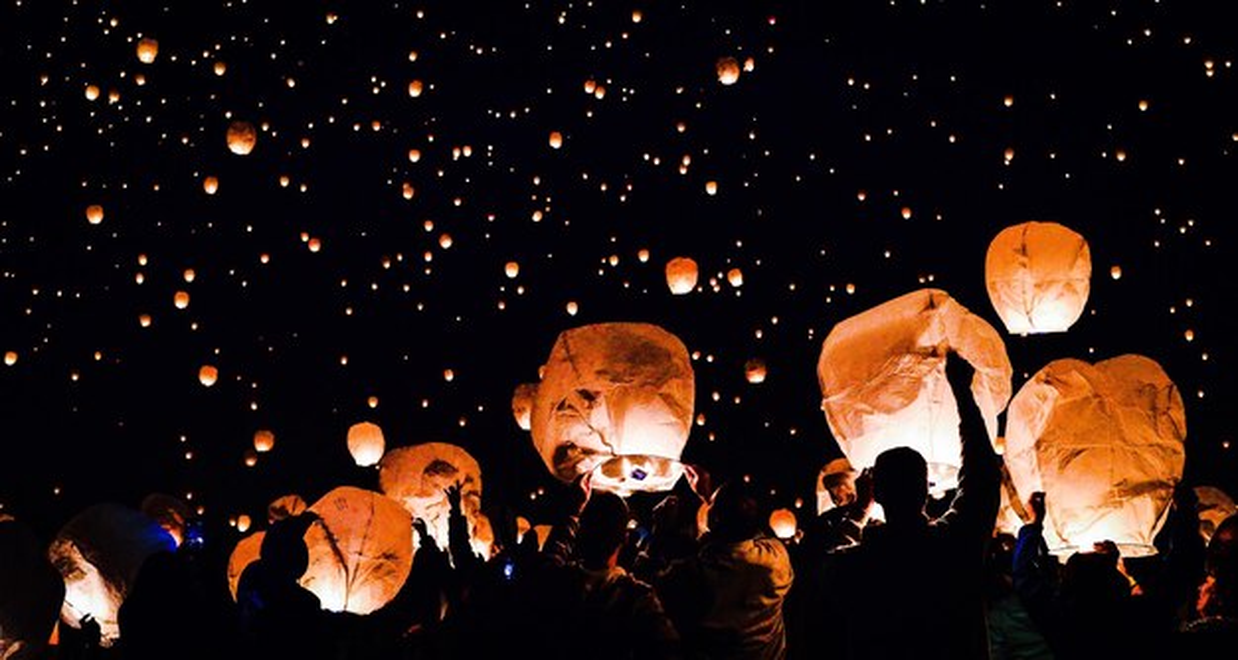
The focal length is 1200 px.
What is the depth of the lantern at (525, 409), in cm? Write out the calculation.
Edge pixels: (529, 382), (521, 430)
Real size ~ 39.7 cm
Size in pixels = sqrt((529 - 521)**2 + (430 - 382)**2) = 49 px
Depth = focal length * real size / size in pixels = 1200 * 39.7 / 49 = 972.2 cm
